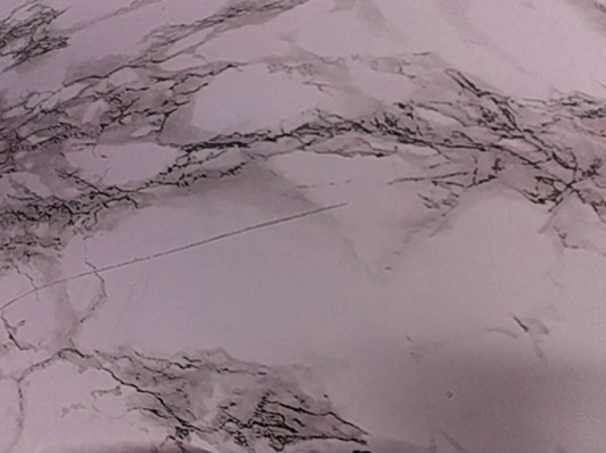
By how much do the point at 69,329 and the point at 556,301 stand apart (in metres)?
0.198

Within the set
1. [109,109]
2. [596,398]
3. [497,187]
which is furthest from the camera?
[109,109]

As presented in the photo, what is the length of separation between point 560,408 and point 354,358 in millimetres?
73

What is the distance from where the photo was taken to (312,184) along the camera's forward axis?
0.600ft

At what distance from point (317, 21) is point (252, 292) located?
145 millimetres

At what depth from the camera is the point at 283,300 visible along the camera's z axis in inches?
6.53

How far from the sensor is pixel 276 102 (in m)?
0.205

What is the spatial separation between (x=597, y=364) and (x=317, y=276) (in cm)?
10.6

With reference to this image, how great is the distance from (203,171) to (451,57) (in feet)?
0.409

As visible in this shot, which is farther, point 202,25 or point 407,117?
point 202,25

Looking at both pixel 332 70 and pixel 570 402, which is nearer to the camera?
pixel 570 402

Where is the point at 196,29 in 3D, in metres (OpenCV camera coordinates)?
(-0.061, -0.115, 0.245)

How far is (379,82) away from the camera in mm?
197

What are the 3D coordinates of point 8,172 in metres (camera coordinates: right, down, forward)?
(-0.180, -0.034, 0.239)

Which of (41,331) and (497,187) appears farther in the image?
(41,331)

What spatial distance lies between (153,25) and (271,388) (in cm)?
22.7

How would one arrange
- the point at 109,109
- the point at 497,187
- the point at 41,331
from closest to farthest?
1. the point at 497,187
2. the point at 41,331
3. the point at 109,109

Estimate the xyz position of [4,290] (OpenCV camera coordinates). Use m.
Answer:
(-0.155, 0.032, 0.202)

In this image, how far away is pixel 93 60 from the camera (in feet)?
0.857

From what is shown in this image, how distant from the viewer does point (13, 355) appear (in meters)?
0.184

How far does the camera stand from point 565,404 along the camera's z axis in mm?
126

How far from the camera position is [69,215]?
21.0 centimetres

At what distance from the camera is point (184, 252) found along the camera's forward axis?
18.4 cm
